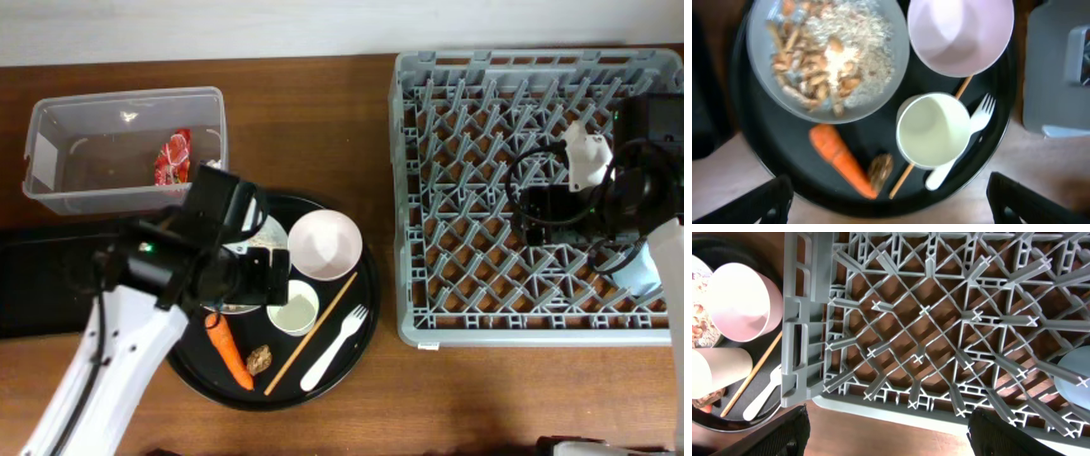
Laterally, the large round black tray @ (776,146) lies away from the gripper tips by 0.155 metres left.
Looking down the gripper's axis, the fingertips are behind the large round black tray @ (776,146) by 0.152 metres.
